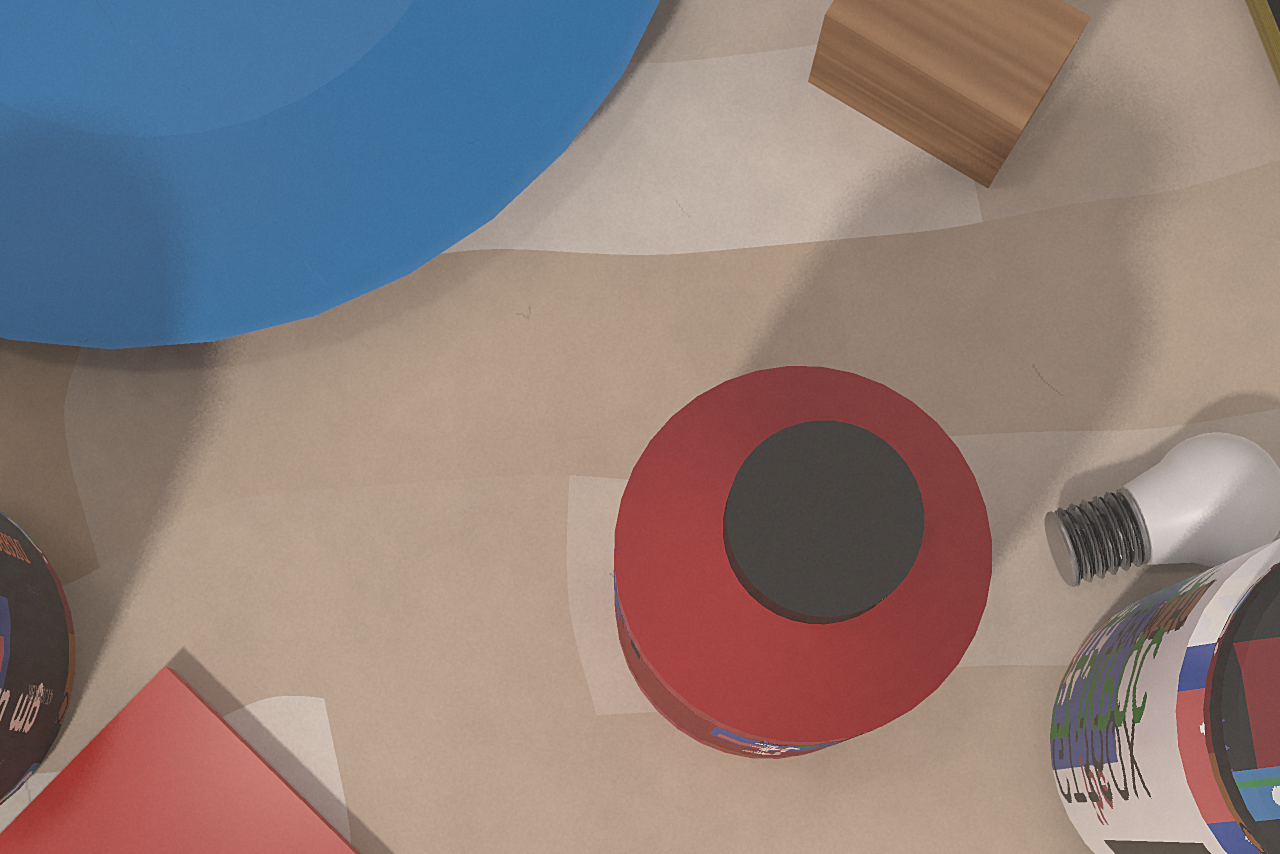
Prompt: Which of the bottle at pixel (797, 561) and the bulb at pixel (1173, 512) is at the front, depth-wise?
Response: the bottle

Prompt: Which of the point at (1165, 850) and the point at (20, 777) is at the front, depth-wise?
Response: the point at (1165, 850)

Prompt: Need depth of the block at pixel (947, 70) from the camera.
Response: about 0.458 meters

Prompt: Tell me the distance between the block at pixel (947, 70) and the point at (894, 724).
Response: about 0.136 meters

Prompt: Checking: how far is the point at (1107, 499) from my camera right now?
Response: about 0.470 meters

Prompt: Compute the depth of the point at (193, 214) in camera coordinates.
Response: about 0.484 meters

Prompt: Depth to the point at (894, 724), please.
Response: about 0.478 meters

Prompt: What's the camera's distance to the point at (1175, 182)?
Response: about 0.498 meters

